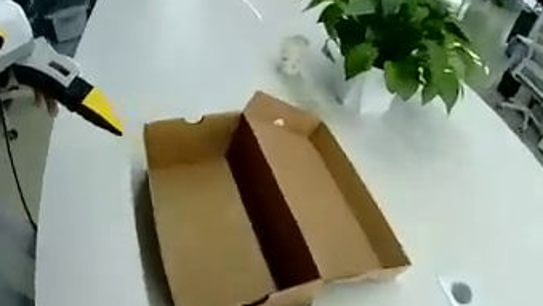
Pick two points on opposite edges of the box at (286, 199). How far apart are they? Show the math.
Actual span ~ 31.3 cm
Endpoints: (157, 236), (359, 179)
Span in pixels = sqrt((359 - 157)**2 + (236 - 179)**2) = 210 px
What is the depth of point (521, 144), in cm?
85.1
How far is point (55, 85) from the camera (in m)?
0.23
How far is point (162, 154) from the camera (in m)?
0.48
